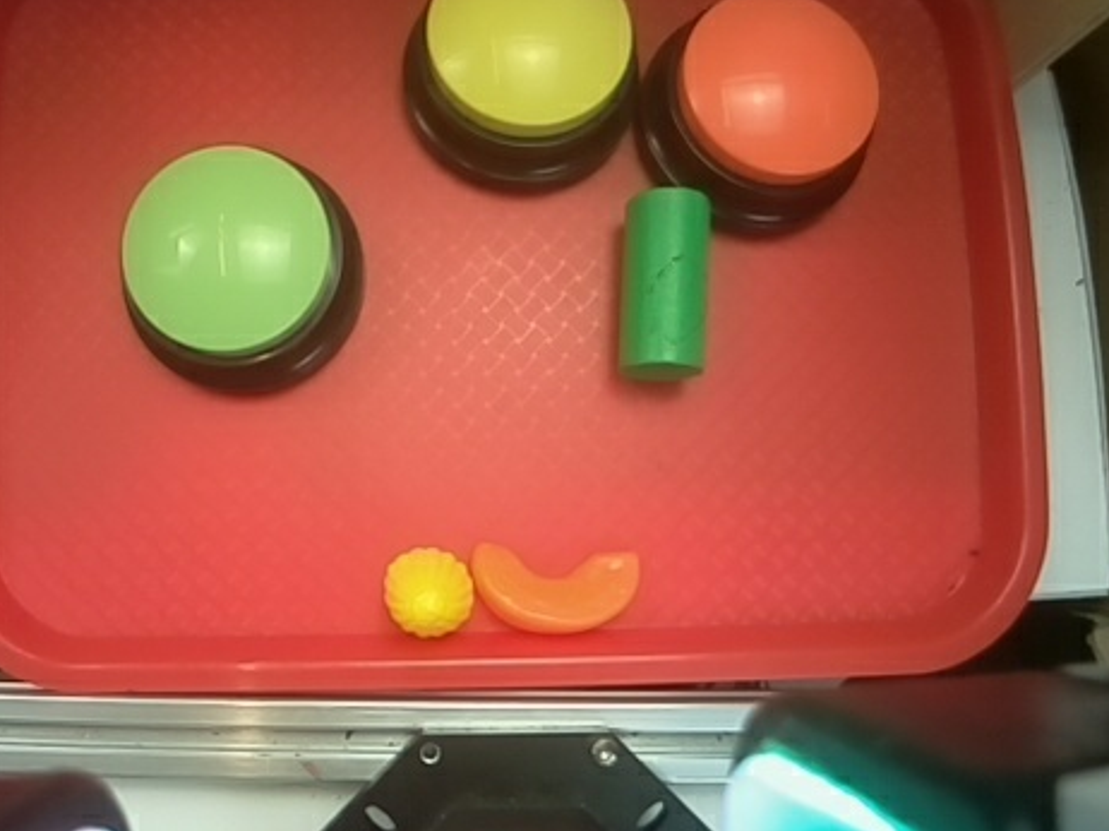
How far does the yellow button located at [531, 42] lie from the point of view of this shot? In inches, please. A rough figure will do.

approximately 10 in

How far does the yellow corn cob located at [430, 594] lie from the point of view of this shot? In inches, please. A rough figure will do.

approximately 10 in

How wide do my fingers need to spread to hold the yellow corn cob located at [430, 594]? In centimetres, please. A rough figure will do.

approximately 3 cm

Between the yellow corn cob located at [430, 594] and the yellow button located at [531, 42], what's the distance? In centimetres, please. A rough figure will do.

approximately 19 cm

